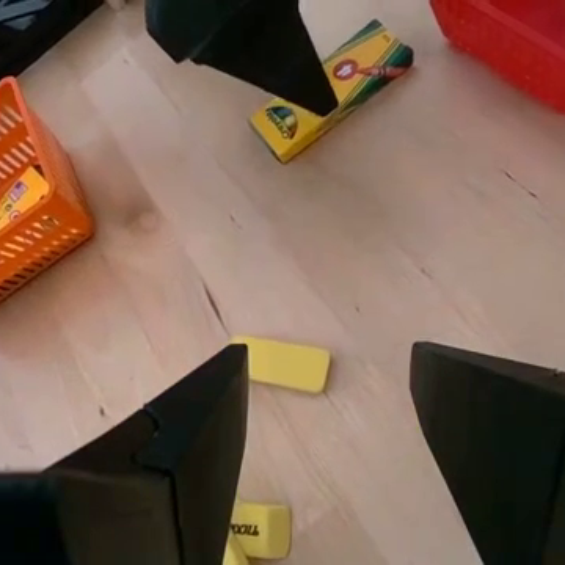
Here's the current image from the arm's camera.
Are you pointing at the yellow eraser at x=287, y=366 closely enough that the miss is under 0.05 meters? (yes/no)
no
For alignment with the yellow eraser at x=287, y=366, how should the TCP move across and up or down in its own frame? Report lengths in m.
left 0.011 meters, down 0.073 meters
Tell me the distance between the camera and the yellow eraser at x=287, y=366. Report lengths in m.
about 0.254 meters
